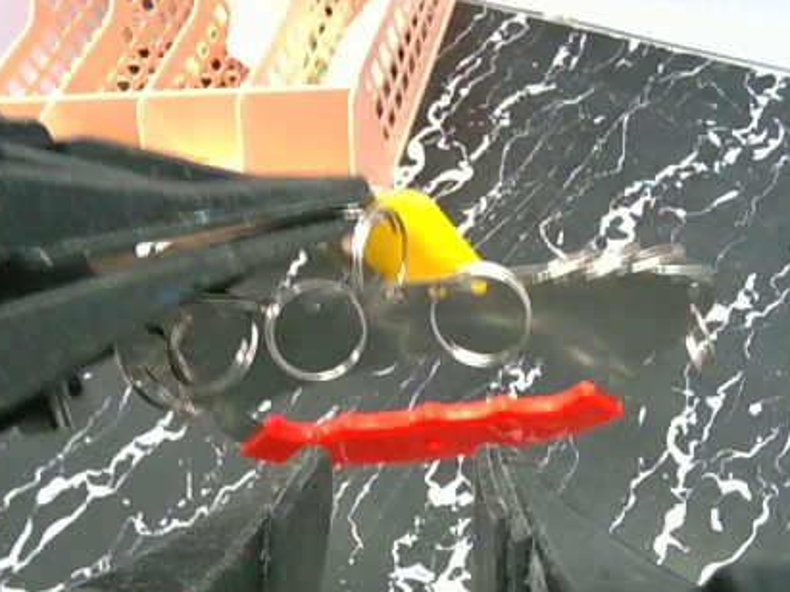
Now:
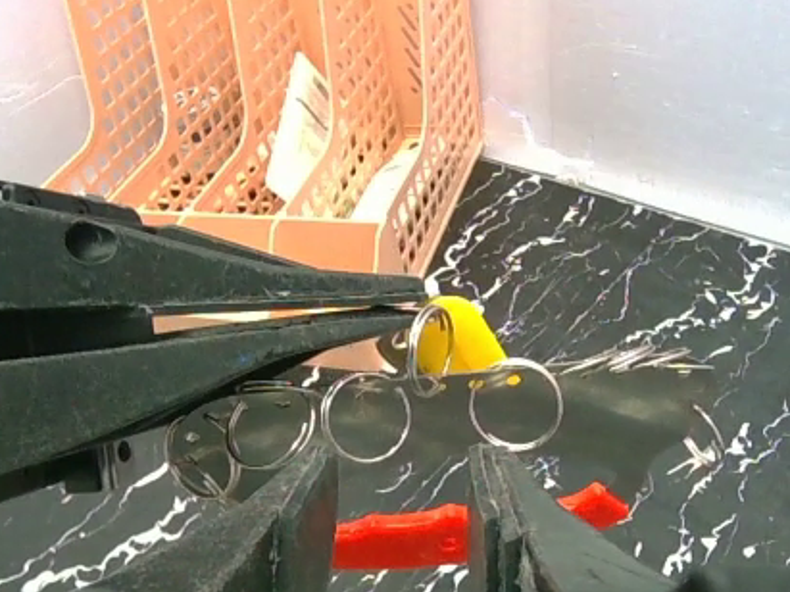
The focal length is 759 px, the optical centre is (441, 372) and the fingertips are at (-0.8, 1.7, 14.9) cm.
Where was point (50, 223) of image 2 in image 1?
out of view
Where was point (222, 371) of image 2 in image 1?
[143, 311]
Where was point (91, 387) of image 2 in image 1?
out of view
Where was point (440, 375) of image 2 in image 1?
[396, 282]
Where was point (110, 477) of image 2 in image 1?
[64, 415]
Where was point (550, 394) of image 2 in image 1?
[519, 305]
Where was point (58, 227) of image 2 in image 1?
out of view
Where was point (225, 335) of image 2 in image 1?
[141, 271]
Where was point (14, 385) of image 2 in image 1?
out of view
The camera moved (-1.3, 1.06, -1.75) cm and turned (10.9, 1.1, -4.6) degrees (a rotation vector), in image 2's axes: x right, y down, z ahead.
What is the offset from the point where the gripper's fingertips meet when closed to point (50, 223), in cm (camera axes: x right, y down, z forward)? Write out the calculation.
In image 1: out of view, so can't triangulate
Depth ≈ 14.2 cm
Right of the camera = (x − centre x) × depth ÷ focal length = (50 − 441) × 14.2 ÷ 759 = -7.3 cm
Down from the camera = (y − centre y) × depth ÷ focal length = (223 − 372) × 14.2 ÷ 759 = -2.8 cm
From the fingertips = (right, down, depth) − fingertips = (-7.3, -2.8, 14.2) − (-0.8, 1.7, 14.9) = (-6.5, -4.5, -0.7) cm
Is that point where the fingertips would close? no
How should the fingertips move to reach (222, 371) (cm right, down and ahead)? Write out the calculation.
In image 1: (143, 311)
Lens distortion: small
Corrected for the turn = (143, 311) rotated by (-10.9, -1.1, 4.6) degrees = (126, 431)
Shift in x = 126 − 222 = -96 px
Pixels from centre = 126 − 441 = -315 px
Depth = (focal length × move right − pixels from centre × move ahead) ÷ shift = (759 × (-1.3) − (-315) × (-1.75)) ÷ (-96) = (-986.7 − 551.25) ÷ (-96) = -1537.95 ÷ (-96) = 16.0 cm
Right of the camera = (x − centre x) × depth ÷ focal length = (222 − 441) × 16.0 ÷ 759 = -4.6 cm
Down from the camera = (y − centre y) × depth ÷ focal length = (371 − 372) × 16.0 ÷ 759 = 0.0 cm
From the fingertips = (right, down, depth) − fingertips = (-4.6, 0.0, 16.0) − (-0.8, 1.7, 14.9) = (-3.8, -1.7, 1.1) cm
Is that point where the fingertips would close? no
